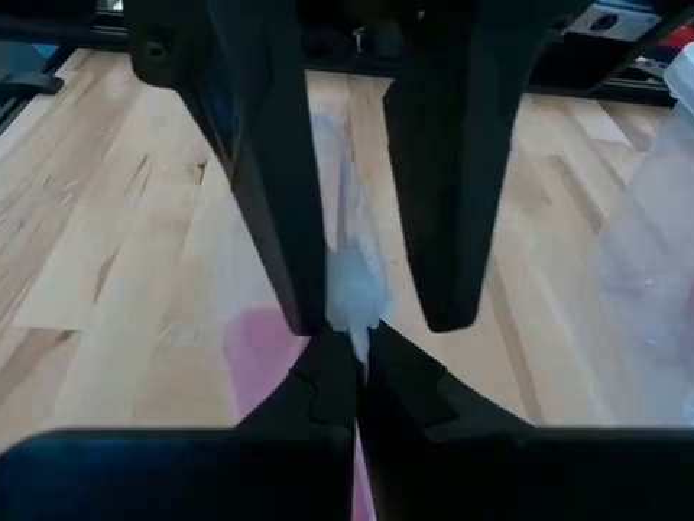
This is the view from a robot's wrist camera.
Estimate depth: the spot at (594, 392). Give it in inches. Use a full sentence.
The depth of the spot at (594, 392) is 11.6in.
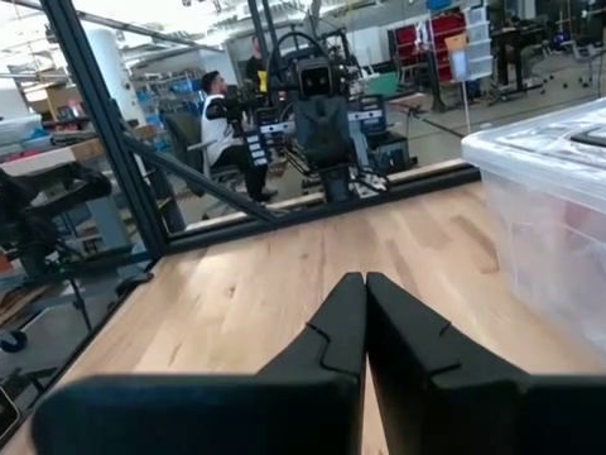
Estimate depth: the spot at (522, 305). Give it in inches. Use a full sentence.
The depth of the spot at (522, 305) is 14.6in.
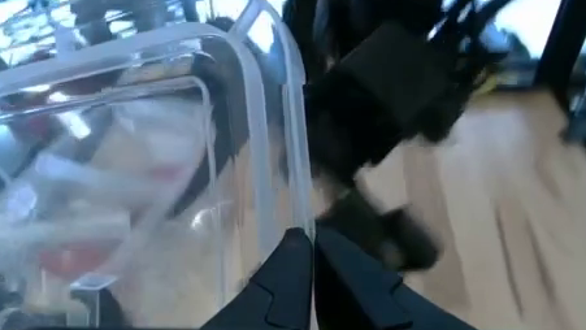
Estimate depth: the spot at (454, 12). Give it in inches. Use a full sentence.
The depth of the spot at (454, 12) is 9.5in.
